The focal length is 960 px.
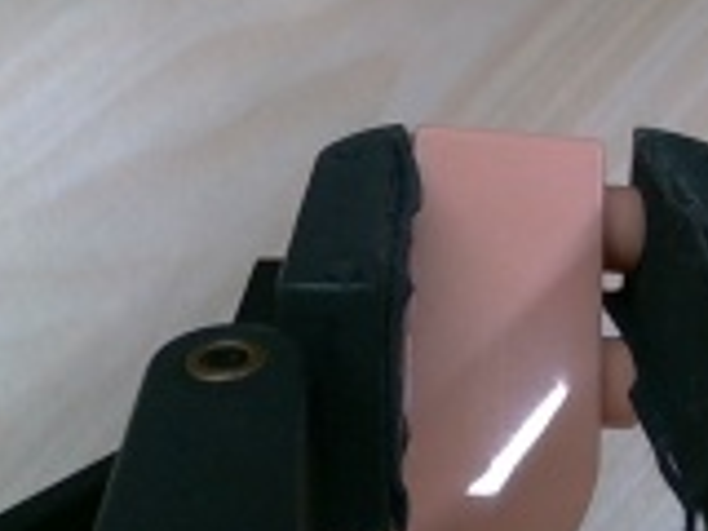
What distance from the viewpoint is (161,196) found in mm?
180

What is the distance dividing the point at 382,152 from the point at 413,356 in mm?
22

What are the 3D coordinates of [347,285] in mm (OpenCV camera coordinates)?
(0, 1, 78)

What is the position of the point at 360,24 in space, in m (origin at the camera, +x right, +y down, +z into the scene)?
(0.001, -0.048, 0.188)

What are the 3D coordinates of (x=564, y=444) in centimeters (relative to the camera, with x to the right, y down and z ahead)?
(2.1, 1.8, 9.7)

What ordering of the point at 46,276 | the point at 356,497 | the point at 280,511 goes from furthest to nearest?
the point at 46,276, the point at 356,497, the point at 280,511

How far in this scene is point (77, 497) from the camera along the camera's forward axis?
0.074 meters

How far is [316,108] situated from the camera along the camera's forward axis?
0.184 metres

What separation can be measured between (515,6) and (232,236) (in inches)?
2.87

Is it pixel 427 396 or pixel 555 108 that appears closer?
pixel 427 396

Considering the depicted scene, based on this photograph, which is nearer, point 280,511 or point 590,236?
point 280,511

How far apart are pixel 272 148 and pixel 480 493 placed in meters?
0.100

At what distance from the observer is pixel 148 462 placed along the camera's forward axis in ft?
0.213

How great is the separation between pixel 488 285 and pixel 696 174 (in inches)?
0.95

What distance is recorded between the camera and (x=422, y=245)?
102mm

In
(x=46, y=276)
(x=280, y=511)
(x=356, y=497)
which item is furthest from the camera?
(x=46, y=276)

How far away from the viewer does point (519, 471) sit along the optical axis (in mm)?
97

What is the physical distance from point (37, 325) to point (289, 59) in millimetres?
67

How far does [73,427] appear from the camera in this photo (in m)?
0.170

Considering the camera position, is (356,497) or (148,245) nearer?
(356,497)

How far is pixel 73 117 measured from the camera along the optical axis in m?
0.183

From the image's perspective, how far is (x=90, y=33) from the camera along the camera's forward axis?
187mm

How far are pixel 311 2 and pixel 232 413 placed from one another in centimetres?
13.5
